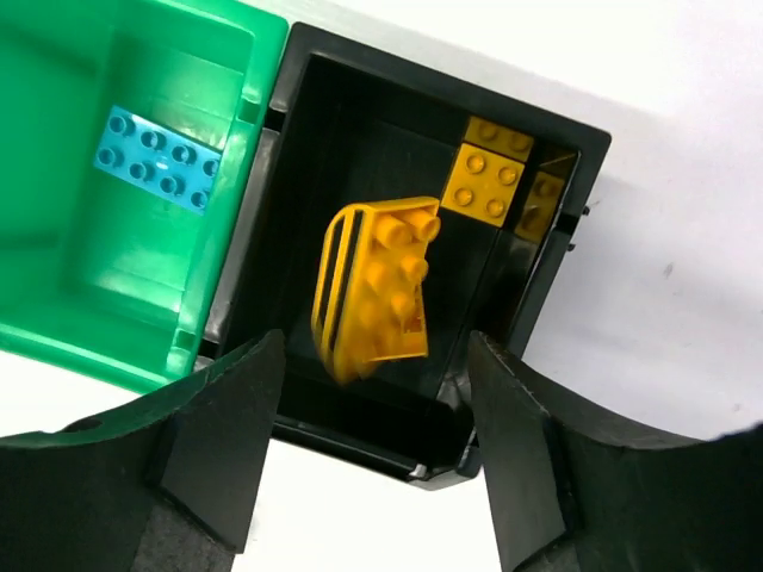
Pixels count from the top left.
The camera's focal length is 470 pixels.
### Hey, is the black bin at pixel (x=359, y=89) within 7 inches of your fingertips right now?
yes

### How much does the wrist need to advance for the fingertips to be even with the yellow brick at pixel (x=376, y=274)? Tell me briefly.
I'd say 2 inches.

